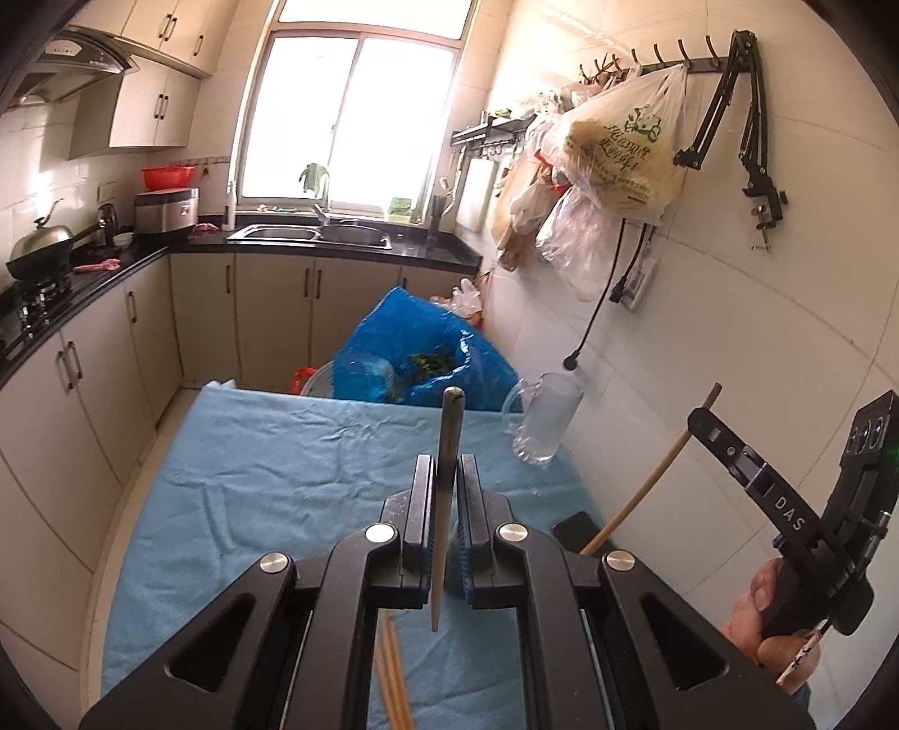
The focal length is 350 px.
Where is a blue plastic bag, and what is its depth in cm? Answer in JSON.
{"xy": [376, 368], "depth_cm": 83.6}
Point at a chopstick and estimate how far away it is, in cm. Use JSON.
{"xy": [388, 660], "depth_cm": 26.7}
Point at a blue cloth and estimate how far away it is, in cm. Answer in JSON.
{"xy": [260, 472], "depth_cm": 43.6}
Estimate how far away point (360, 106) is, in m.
1.455
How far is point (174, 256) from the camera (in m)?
1.114
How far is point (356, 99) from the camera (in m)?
1.426
